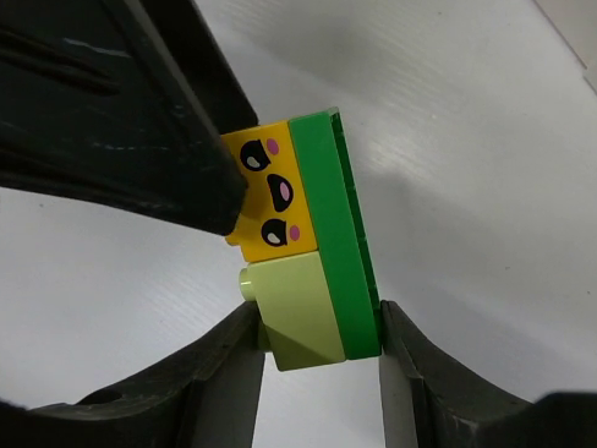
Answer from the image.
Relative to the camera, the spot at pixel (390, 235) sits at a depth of 0.242 meters.
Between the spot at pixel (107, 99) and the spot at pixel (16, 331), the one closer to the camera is the spot at pixel (107, 99).
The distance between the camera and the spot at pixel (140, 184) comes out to 0.100 meters.
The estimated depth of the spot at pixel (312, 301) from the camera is 0.122 meters.
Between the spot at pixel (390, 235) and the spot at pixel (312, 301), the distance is 0.128 meters.
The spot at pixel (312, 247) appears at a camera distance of 0.119 meters.
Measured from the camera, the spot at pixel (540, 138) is 0.222 meters away.
